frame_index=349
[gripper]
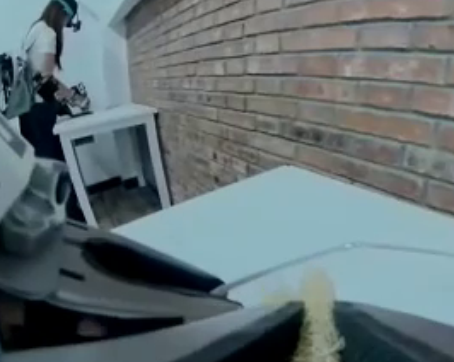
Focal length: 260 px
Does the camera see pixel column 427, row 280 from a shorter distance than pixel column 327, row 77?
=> yes
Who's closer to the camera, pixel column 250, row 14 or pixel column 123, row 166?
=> pixel column 250, row 14
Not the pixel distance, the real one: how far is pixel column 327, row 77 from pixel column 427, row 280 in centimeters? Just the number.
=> 47.4
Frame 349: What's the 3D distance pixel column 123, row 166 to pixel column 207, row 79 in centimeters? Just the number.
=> 168.7
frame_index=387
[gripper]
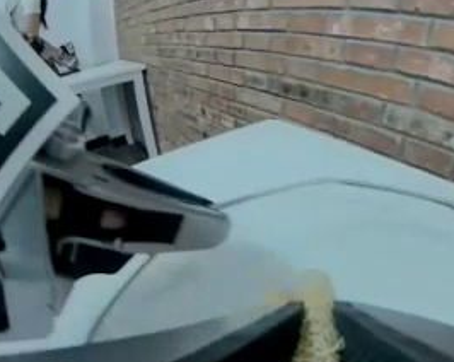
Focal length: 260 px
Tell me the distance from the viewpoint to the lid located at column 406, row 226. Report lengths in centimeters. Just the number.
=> 24.9
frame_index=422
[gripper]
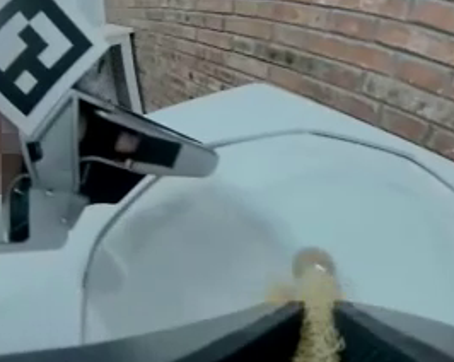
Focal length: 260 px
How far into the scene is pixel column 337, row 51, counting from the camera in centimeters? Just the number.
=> 50.8
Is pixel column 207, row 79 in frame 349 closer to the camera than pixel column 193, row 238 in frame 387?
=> no
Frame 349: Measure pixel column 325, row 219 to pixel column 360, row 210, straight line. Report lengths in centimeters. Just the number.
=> 6.1
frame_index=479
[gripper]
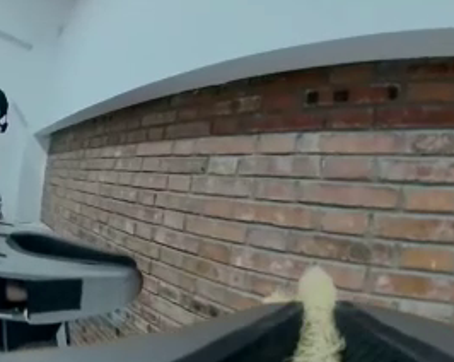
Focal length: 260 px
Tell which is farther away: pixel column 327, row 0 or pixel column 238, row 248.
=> pixel column 238, row 248
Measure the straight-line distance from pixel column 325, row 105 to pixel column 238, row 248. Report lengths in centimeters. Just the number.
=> 42.2
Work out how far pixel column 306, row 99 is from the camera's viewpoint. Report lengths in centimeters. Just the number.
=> 59.0
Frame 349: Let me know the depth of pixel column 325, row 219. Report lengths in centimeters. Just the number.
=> 35.0
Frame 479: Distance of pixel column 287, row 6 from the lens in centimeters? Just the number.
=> 49.2
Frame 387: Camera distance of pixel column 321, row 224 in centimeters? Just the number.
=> 28.3
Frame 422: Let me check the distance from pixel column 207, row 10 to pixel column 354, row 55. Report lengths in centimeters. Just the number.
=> 59.7
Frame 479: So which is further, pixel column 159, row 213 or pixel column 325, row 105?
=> pixel column 159, row 213
